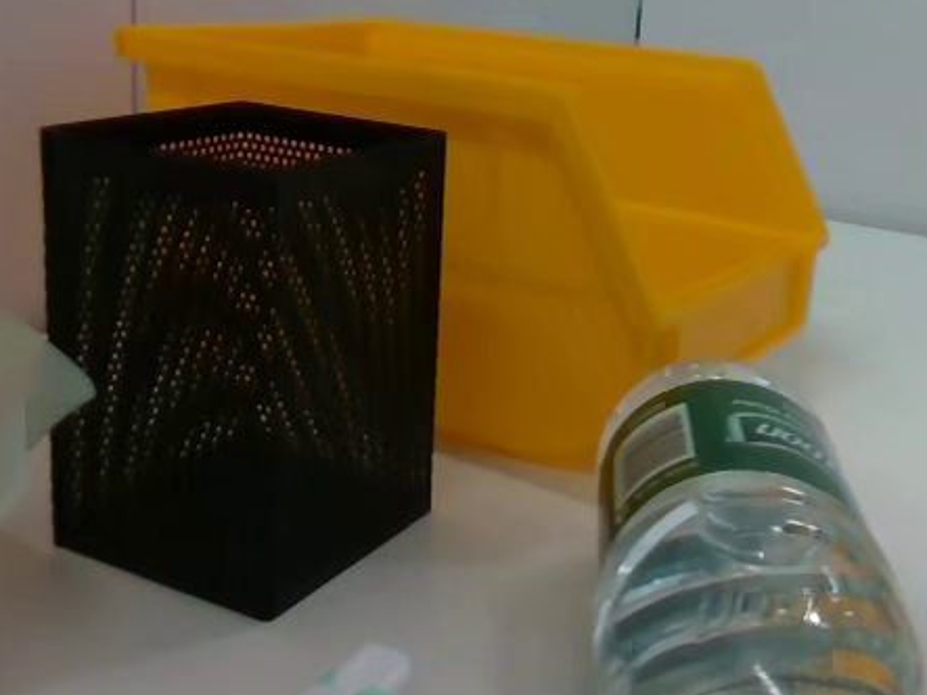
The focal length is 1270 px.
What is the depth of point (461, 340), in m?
0.40
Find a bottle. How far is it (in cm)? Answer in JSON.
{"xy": [748, 599], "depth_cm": 22.0}
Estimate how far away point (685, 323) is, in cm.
37.0
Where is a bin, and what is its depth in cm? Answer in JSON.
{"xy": [651, 141], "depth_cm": 48.6}
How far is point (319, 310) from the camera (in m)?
0.30
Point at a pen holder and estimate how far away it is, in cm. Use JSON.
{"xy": [241, 254], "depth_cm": 28.7}
